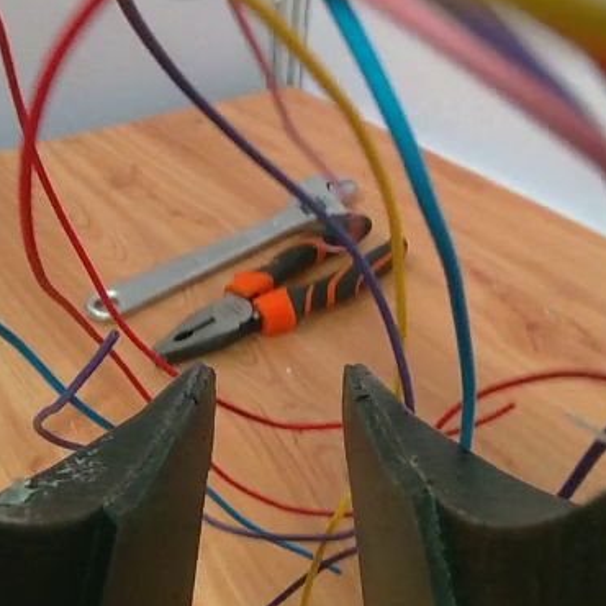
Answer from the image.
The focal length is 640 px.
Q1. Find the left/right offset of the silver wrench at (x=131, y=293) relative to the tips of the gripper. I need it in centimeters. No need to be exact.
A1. 9 centimeters to the left

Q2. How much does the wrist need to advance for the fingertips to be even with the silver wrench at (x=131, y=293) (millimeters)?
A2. 178 millimeters

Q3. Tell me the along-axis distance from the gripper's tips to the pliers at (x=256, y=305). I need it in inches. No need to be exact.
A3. 6 inches

